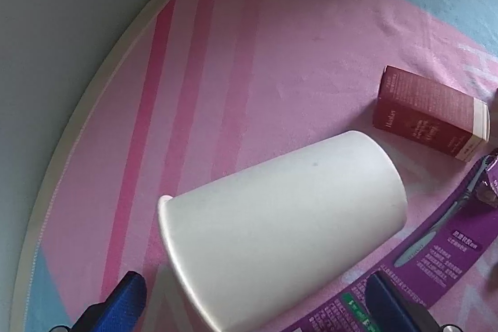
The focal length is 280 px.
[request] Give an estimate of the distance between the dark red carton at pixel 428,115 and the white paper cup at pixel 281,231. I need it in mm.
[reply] 104 mm
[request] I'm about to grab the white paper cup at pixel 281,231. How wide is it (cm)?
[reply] 5.3 cm
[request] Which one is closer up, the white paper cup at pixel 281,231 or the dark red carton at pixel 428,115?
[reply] the white paper cup
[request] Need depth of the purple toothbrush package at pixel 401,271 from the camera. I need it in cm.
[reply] 11.8 cm
